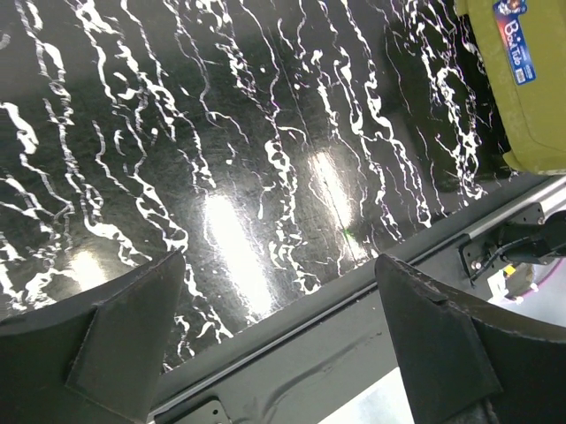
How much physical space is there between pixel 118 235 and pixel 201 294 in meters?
0.114

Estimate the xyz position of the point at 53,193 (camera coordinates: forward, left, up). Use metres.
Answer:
(0.352, 0.238, 0.022)

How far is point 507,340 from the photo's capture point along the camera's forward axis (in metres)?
0.065

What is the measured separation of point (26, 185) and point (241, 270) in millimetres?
243

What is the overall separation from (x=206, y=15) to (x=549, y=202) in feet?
2.132

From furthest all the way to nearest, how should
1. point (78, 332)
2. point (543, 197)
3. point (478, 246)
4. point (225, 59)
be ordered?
1. point (543, 197)
2. point (478, 246)
3. point (225, 59)
4. point (78, 332)

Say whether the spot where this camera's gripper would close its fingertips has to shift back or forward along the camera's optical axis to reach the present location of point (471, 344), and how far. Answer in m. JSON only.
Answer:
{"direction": "back", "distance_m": 0.073}

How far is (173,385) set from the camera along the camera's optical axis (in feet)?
1.297

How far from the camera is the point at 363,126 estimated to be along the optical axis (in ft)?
1.587

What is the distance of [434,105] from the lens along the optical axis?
53.0 cm

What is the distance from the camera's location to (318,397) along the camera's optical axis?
0.453 m

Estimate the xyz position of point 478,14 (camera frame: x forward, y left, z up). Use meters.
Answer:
(0.511, -0.290, 0.301)

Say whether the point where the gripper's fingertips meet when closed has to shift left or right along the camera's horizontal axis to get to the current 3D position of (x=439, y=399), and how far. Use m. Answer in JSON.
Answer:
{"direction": "right", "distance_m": 0.044}

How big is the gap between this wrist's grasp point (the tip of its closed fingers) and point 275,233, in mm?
288

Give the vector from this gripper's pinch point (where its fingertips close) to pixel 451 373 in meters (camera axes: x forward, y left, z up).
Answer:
(-0.063, -0.044, -0.020)

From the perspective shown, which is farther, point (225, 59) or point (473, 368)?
point (225, 59)

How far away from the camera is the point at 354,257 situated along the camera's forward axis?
0.478 meters

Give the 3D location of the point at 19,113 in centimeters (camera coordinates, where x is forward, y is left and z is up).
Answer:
(34.3, 26.6, 10.2)

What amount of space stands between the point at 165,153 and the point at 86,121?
86 mm

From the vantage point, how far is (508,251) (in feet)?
1.778

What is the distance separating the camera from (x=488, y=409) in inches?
2.81

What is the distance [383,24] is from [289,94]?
19.1 cm

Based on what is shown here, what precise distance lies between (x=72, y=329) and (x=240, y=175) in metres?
0.358

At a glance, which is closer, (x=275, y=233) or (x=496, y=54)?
(x=275, y=233)

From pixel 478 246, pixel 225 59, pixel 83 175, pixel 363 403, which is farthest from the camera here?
pixel 478 246

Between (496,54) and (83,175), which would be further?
(496,54)

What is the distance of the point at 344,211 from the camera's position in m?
0.473
